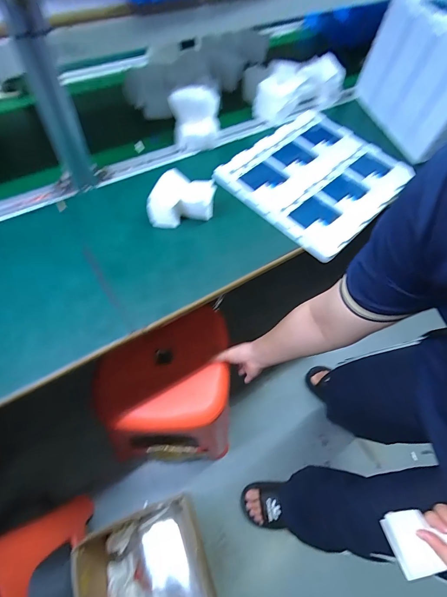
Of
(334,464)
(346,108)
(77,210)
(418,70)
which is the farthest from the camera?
(334,464)

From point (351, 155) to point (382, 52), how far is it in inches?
9.95

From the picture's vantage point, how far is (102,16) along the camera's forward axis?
17.38 inches

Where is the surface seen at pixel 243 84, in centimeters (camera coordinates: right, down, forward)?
(4.7, -49.3, 72.2)

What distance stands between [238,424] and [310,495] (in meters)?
0.312

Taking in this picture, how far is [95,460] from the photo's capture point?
1042 mm

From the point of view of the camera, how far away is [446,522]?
0.386 meters

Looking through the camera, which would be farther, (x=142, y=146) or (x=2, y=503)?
(x=2, y=503)

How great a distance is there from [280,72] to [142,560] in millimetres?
1215

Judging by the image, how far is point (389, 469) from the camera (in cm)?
101.5

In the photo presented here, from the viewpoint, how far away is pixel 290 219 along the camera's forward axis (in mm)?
573

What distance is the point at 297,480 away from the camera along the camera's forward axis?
0.871 metres

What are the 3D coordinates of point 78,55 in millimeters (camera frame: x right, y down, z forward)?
(-218, -366, 471)

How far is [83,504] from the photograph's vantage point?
0.882 m

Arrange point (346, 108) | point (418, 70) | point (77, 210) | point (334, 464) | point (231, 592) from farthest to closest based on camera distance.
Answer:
point (334, 464)
point (231, 592)
point (346, 108)
point (418, 70)
point (77, 210)

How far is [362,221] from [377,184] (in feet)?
0.401

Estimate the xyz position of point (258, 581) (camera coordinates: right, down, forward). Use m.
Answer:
(0.100, 0.801, 0.886)

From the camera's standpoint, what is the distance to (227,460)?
3.298 ft

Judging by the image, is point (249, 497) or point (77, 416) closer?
point (249, 497)

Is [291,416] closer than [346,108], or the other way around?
[346,108]

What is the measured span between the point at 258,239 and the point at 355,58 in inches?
35.35

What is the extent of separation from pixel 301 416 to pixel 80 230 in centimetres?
91.8

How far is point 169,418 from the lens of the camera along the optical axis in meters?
0.658
